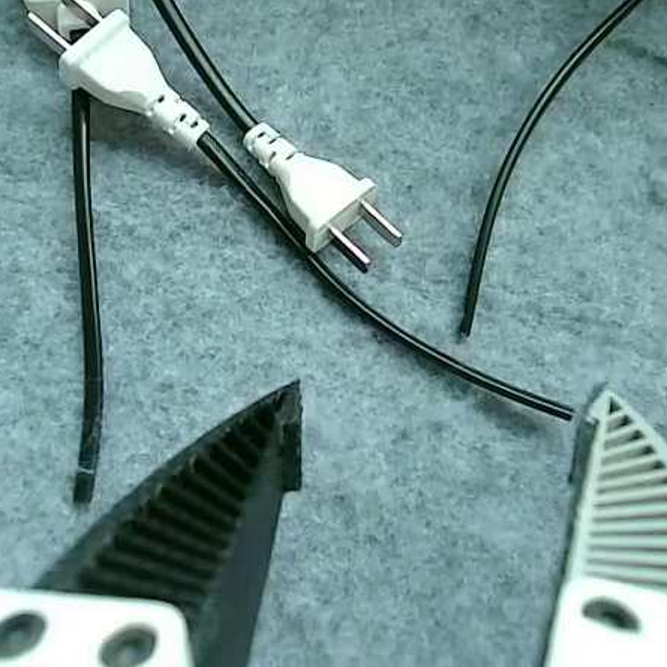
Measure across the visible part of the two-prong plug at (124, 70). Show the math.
Actual size: about 2.0 cm
Edges: (92, 95), (151, 51)
Size in the image = sqrt((151 - 92)^2 + (95 - 51)^2) = 74 px
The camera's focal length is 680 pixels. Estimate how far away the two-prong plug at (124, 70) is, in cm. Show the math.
Distance = focal length * actual size / size in the image = 680 * 2.0 / 74 = 18.4 cm
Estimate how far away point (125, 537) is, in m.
0.09
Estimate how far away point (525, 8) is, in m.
0.22
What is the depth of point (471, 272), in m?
0.19
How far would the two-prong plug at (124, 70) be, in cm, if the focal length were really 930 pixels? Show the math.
Distance = focal length * actual size / size in the image = 930 * 2.0 / 74 = 25.1 cm
